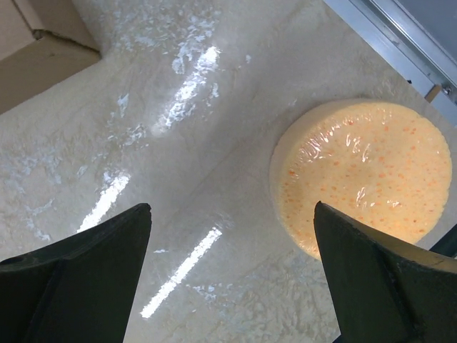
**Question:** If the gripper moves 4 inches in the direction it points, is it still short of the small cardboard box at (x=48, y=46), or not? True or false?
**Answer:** False

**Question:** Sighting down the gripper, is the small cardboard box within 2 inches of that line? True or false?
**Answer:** False

